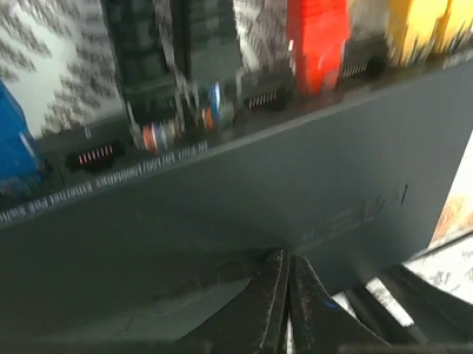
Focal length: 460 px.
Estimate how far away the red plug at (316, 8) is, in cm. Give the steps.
True size ≈ 1.4 cm
Edge pixels: (287, 8), (347, 8)
Size in the image = 347 - 287 = 60 px
Depth = focal length · true size / size in the image = 460 · 1.4 / 60 = 10.7 cm
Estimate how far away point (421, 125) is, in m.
0.142
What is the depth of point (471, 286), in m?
0.376
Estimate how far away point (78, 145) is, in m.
0.107
